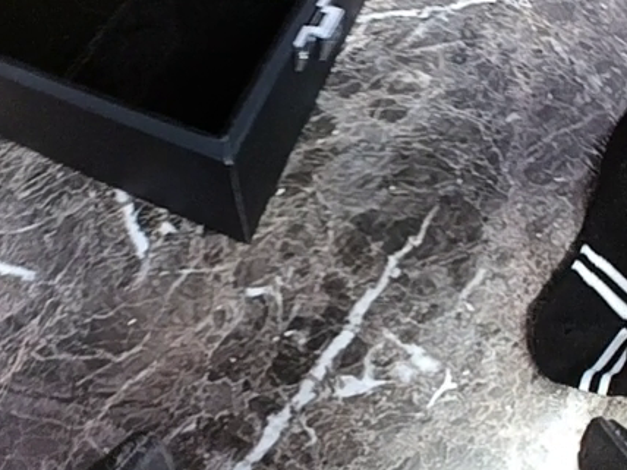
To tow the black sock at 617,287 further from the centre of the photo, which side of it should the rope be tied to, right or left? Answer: Right
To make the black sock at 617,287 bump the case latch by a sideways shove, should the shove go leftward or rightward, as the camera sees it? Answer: Leftward
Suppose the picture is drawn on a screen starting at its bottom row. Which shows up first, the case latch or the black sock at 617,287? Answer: The black sock
